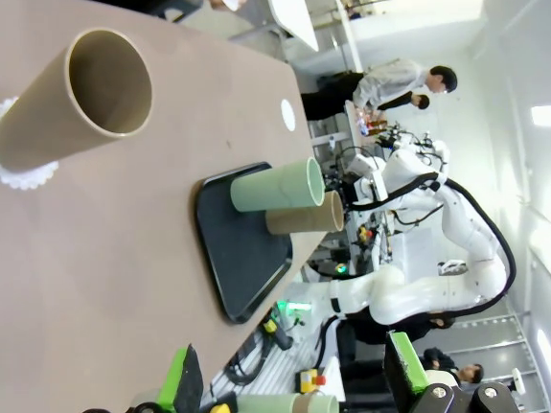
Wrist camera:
Prompt: Is the spot at pixel [515, 330] further back in the scene than the spot at pixel [253, 390]? True or false?
Response: True

Prompt: If you measured from the camera, would the spot at pixel [163, 346] or the small white disc near [288, 114] be closer? Tell me briefly.
Response: The nearer one is the spot at pixel [163, 346].

Prompt: Find the distance between the spot at pixel [121, 104] and the camera. Tell me briefly.
Response: Looks like 26.6cm.

Prompt: In terms of distance from the camera, does the spot at pixel [36, 297] exceed the spot at pixel [529, 80]? True or false?
Response: False

Prompt: please estimate depth for the spot at pixel [404, 255]
Tell me briefly.
Response: The camera is 251.9cm from the spot at pixel [404, 255].

Prompt: Straight-line distance, the spot at pixel [404, 255] to the small white disc near [288, 114]? Tell me briefly.
Response: Around 187.7cm, point to point.

